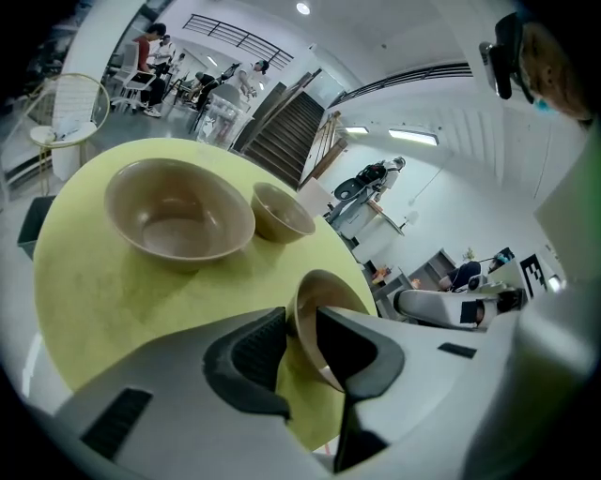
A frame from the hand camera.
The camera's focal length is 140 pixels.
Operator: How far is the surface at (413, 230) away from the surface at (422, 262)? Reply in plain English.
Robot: Somewhere around 0.54 m.
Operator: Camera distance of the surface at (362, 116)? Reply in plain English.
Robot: It's 2.96 m away.
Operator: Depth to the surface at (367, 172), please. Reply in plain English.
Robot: That's 1.84 m.
